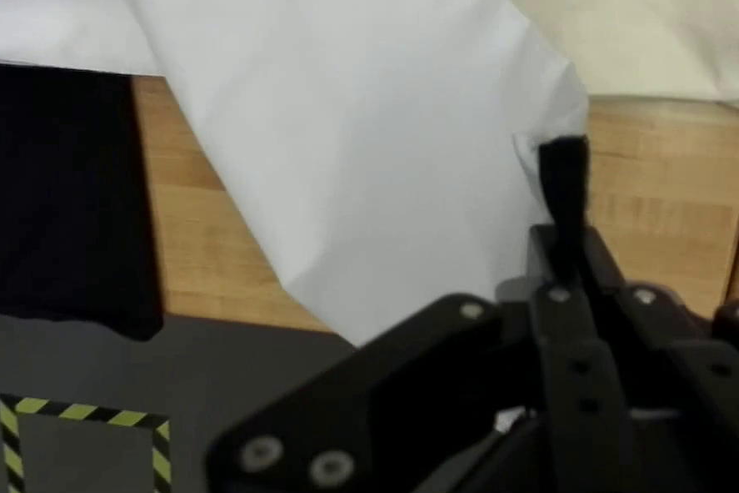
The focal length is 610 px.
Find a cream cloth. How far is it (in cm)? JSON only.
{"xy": [701, 13], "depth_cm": 35.2}
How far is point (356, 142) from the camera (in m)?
0.19
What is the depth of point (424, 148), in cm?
17.9
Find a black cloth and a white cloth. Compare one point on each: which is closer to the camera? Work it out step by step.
Black cloth: at (35, 188), depth ≈ 41.8 cm
White cloth: at (376, 113), depth ≈ 18.3 cm
Compare the depths: 18.3 < 41.8
Closer: white cloth
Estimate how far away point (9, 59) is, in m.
0.39
